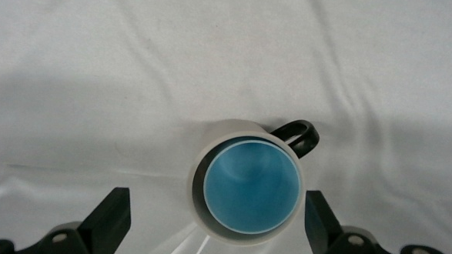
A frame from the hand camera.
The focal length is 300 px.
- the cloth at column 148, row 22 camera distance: 30.2 cm.
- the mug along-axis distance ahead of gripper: 11.9 cm.
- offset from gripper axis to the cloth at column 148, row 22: 8.0 cm left, 11.9 cm up.
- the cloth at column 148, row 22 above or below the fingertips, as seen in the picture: Above.
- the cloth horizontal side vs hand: Left.
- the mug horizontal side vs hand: Right.
